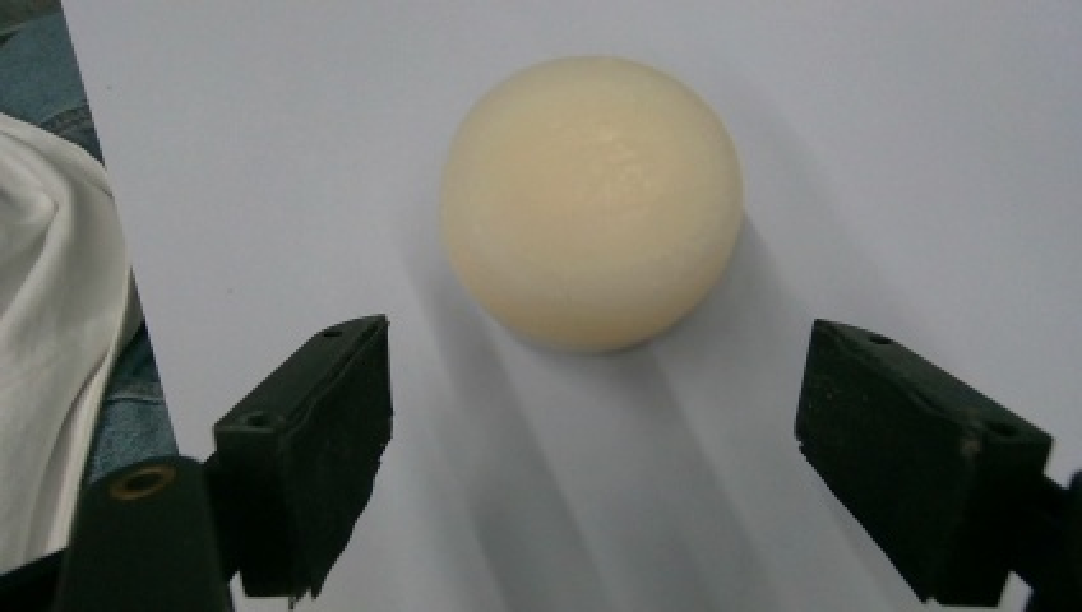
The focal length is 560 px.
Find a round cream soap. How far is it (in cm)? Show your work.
Pixel: (590, 210)
Endpoints: (442, 204), (741, 204)
Apparent span = 741 − 442 = 299 px
True span ≈ 6.4 cm
Distance = focal length × true span ÷ apparent span = 560 × 6.4 ÷ 299 = 12.0 cm
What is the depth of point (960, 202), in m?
0.147
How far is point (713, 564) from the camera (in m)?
0.121
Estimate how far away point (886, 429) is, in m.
0.072
